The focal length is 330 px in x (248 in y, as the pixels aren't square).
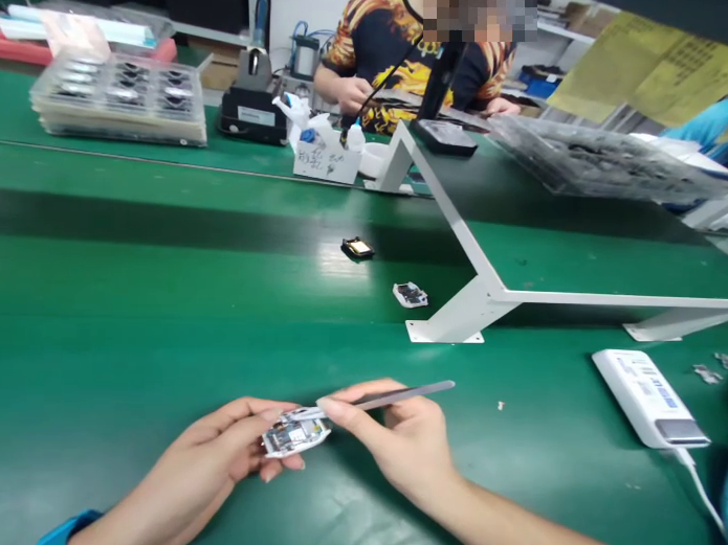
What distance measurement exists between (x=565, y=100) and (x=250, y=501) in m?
0.77

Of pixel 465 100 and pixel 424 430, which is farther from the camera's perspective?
pixel 465 100

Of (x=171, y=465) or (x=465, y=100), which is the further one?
(x=465, y=100)

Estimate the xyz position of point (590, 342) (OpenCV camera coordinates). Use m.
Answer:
(0.320, 0.132, 0.463)

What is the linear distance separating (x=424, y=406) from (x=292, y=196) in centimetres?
50.5

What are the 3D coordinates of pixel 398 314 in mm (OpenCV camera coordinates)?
(43, 71, 416)

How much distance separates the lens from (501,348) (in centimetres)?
40.9

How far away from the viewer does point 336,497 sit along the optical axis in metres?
0.24

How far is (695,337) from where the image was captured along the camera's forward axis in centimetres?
52.8

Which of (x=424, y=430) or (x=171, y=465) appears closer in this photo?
(x=171, y=465)

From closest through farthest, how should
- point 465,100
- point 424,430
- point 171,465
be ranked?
point 171,465, point 424,430, point 465,100

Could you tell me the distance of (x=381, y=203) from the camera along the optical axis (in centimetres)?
68.1

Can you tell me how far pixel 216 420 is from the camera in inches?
9.02

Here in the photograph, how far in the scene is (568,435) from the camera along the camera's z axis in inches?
13.33

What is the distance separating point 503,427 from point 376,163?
0.61 m

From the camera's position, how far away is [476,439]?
31.1cm

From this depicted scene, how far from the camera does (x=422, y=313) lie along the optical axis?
1.382 ft

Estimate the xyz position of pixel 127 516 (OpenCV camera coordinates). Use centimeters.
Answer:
(-13.2, 18.0, 16.2)

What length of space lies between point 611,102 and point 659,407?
0.59m

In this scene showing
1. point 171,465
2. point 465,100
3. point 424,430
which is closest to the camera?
point 171,465

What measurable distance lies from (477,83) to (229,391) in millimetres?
1144

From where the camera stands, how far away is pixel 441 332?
14.70 inches

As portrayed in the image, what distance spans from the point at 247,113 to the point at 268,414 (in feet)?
2.29
